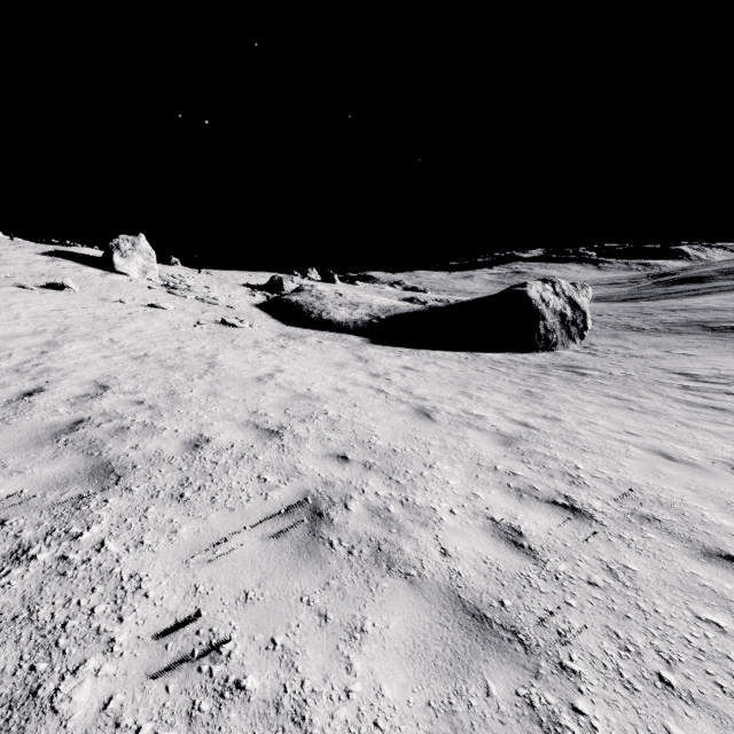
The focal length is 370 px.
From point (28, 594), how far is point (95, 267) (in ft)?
95.2

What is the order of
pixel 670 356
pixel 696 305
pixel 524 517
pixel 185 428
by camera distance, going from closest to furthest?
pixel 524 517 < pixel 185 428 < pixel 670 356 < pixel 696 305

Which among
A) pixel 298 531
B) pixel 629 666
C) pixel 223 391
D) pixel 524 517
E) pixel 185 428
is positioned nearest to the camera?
pixel 629 666

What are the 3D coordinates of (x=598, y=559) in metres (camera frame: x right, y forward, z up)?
(2.10, 3.34, -1.75)

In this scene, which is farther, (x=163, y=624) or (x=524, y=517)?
(x=524, y=517)

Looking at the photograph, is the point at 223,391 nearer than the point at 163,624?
No

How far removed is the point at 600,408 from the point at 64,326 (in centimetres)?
1710

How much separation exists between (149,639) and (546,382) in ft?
44.3

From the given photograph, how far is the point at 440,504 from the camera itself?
13.4ft

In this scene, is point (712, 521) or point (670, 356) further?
point (670, 356)

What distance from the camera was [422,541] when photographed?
11.2ft

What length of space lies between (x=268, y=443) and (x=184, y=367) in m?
5.33

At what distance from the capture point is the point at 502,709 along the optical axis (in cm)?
204

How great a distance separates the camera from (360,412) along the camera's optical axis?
7.11 m

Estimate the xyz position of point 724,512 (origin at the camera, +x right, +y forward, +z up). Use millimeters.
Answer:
(4160, 4273, -1689)

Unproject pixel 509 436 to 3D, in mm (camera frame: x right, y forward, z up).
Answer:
(2500, 6426, -1215)

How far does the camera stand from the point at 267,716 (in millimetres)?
1924

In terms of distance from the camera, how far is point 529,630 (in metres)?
2.55

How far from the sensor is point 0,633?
2.25 m

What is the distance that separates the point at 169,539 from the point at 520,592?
2.95 metres

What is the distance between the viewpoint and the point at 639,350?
80.4 ft

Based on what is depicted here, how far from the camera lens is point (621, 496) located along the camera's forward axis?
14.8 ft

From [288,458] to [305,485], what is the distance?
766mm
